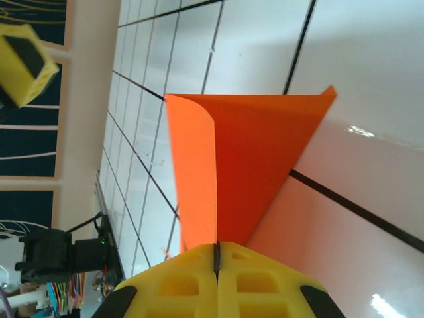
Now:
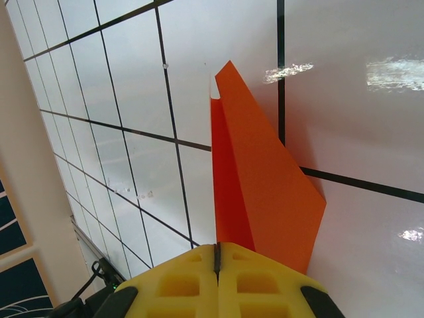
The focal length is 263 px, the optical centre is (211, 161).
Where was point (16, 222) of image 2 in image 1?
[54, 155]
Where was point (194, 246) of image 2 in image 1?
[176, 220]
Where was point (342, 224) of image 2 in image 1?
[292, 223]
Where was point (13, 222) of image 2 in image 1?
[52, 154]
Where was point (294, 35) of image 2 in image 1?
[309, 43]
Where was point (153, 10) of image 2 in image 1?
[220, 2]
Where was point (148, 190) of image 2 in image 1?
[161, 159]
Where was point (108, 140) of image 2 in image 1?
[150, 106]
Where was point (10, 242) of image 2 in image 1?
[43, 169]
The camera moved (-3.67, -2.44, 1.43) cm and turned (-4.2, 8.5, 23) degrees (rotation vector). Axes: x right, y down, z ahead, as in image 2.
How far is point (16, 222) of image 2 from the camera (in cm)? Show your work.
In image 1: (54, 155)
Lens distortion: small
With the camera's turn undone = (54, 155) rotated by (4.2, -8.5, -23) degrees = (5, 211)
Parallax in x = 5 - 16 = -11 px
Pixels from centre = 5 - 211 = -206 px
Depth = (focal length * move right - pixels from centre * move ahead) / parallax = (263 * (-3.67) - (-206) * 1.43) / (-11) = (-965.21 - (-294.58)) / (-11) = -670.63 / (-11) = 61.0 cm
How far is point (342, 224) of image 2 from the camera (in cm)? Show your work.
In image 1: (292, 223)
Lens distortion: small
With the camera's turn undone = (292, 223) rotated by (4.2, -8.5, -23) degrees = (264, 174)
Parallax in x = 264 - 342 = -78 px
Pixels from centre = 264 - 211 = 53 px
Depth = (focal length * move right - pixels from centre * move ahead) / parallax = (263 * (-3.67) - 53 * 1.43) / (-78) = (-965.21 - 75.79) / (-78) = -1041 / (-78) = 13.3 cm
